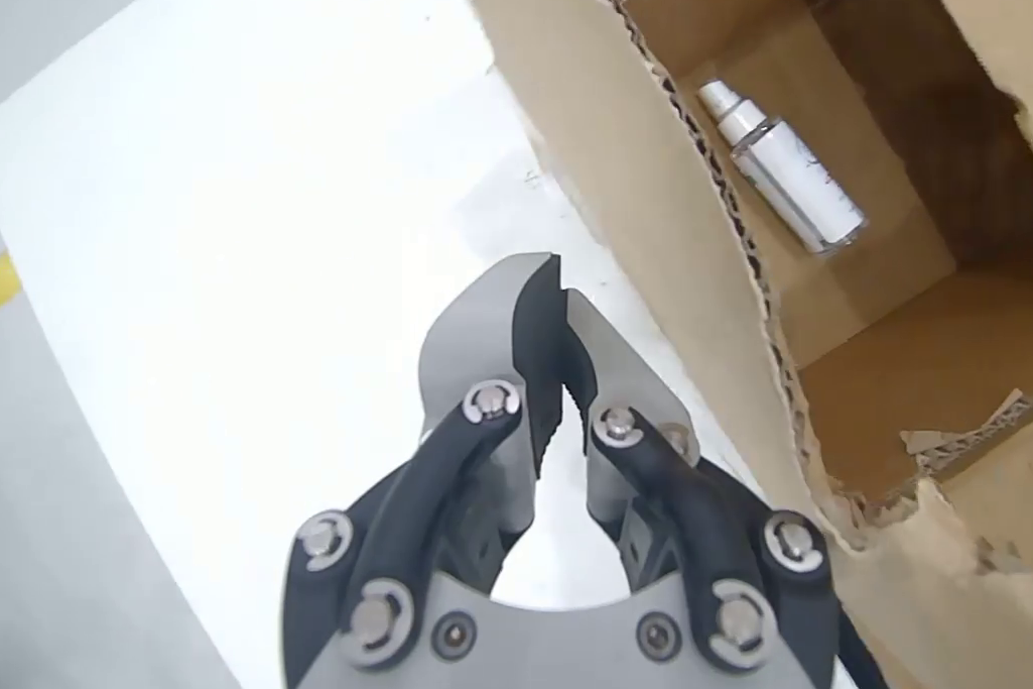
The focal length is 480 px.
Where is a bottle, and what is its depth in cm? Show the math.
Pixel: (769, 156)
Edge pixels: (707, 82), (847, 242)
Span in pixels = √((847 - 707)² + (242 - 82)²) = 213 px
Physical span ≈ 13.9 cm
Depth = focal length × physical span / span in pixels = 480 × 13.9 / 213 = 31.3 cm
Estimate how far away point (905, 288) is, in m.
0.33
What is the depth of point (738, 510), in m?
0.08
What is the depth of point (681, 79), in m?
0.34
